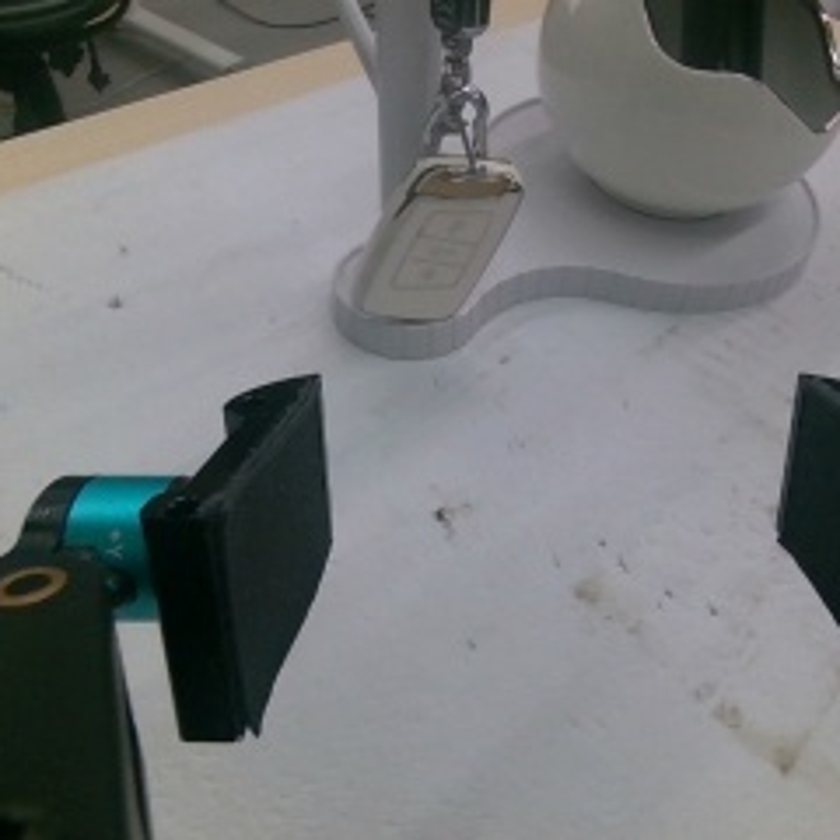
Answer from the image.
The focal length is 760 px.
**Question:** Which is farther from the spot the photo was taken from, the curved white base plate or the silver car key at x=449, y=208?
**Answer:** The curved white base plate.

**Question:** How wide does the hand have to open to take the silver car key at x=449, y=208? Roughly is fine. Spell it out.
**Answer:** Four centimetres.

